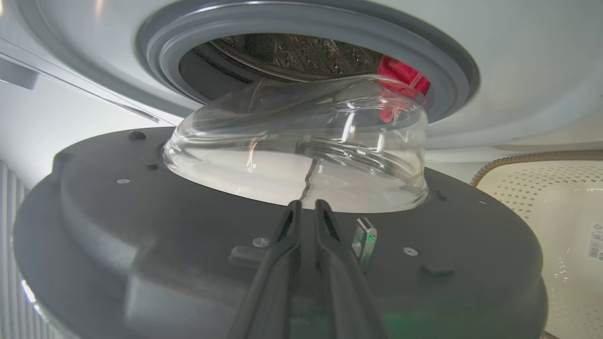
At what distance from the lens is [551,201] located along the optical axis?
34.0 centimetres

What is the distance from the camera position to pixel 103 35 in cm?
16.6

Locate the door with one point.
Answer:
(141, 226)

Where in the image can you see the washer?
(495, 70)

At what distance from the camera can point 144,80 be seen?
24.9 cm

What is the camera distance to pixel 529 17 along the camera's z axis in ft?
0.33

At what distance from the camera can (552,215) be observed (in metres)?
0.34
